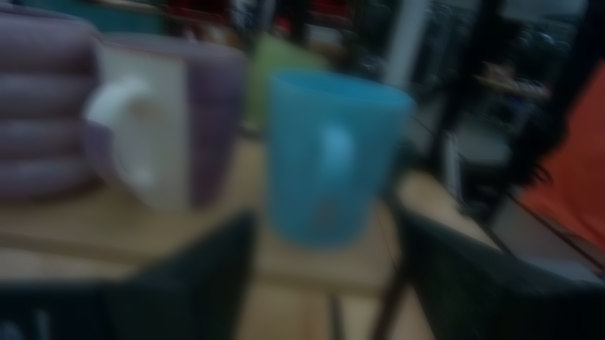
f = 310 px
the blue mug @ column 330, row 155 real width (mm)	75
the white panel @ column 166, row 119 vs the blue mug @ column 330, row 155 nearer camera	blue mug
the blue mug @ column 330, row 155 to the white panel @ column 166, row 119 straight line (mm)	91
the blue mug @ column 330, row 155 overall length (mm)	124
